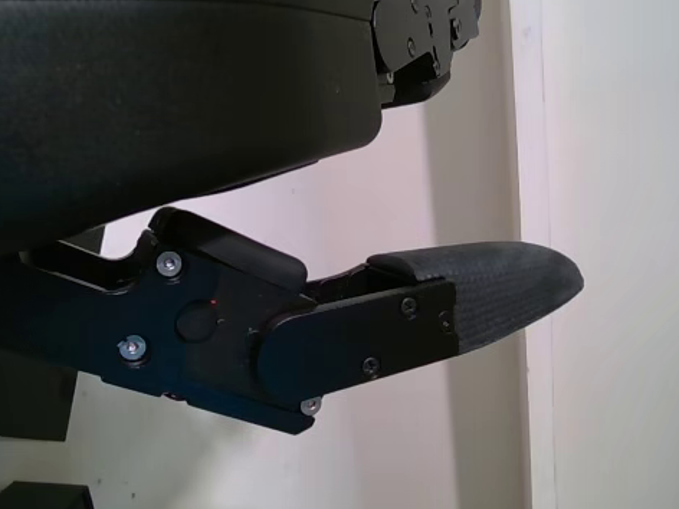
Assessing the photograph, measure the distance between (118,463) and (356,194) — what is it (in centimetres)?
34.9

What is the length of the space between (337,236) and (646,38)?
307 mm

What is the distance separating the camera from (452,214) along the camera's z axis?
52.4 cm

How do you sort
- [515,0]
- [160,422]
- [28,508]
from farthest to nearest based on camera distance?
[515,0], [160,422], [28,508]

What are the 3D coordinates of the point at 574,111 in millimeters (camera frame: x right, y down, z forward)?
(197, -120, 474)

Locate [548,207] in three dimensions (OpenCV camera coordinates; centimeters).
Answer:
(17.4, -3.9, 47.3)

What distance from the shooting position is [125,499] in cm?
23.1

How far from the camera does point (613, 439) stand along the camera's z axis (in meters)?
0.533

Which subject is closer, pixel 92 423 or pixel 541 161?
pixel 92 423

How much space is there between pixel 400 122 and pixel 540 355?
0.799 ft

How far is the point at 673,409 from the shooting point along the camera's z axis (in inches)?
20.52

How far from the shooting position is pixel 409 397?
22.33 inches

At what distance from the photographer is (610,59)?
463mm

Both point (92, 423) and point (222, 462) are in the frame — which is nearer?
point (92, 423)

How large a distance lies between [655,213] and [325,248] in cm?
29.0

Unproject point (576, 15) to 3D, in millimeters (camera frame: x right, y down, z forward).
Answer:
(192, -195, 458)

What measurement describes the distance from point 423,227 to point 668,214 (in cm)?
20.7

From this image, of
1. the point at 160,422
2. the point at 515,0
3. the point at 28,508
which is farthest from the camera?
the point at 515,0

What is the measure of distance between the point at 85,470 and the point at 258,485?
17.1cm

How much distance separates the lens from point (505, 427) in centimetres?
56.3

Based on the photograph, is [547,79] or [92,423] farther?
[547,79]

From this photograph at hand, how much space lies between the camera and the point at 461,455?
57.5 centimetres

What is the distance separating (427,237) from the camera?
0.530 meters
